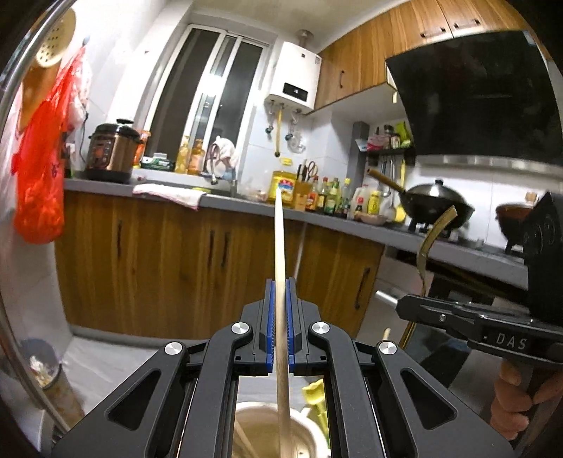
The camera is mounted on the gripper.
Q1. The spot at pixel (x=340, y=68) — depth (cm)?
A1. Close to 113.3 cm.

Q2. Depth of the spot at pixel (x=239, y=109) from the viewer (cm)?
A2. Depth: 149.5 cm.

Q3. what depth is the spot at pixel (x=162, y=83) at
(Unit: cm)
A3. Its depth is about 114.5 cm.

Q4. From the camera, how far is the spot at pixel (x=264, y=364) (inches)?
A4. Its depth is about 2.6 in.

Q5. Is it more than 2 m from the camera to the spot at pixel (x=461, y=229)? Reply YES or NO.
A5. NO

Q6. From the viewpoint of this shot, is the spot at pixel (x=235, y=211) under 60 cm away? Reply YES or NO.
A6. NO

